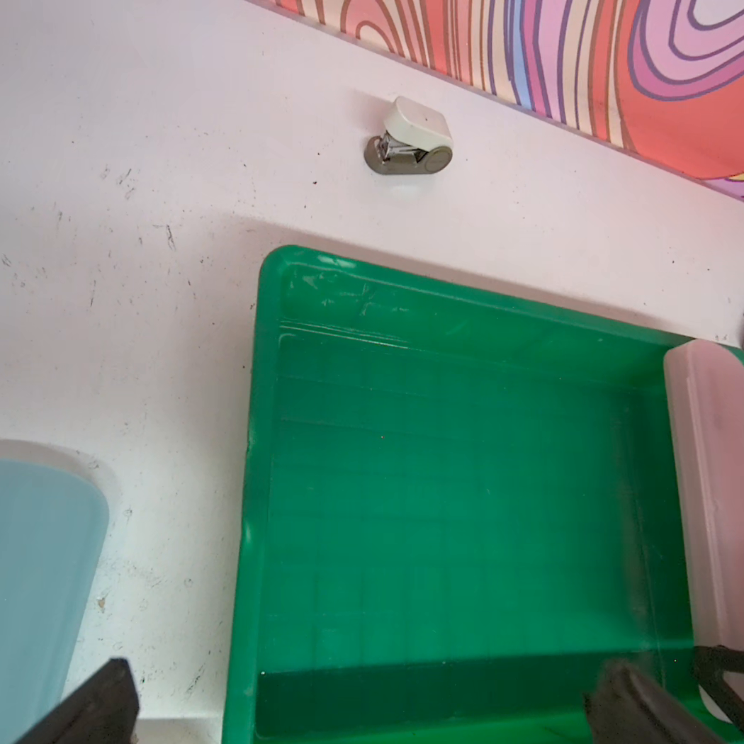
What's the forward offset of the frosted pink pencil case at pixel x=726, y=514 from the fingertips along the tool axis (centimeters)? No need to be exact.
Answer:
17 cm.
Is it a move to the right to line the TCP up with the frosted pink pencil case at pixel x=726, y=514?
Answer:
Yep.
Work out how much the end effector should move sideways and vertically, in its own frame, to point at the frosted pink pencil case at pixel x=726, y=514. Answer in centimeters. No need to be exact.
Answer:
Right by 22 cm and down by 9 cm.
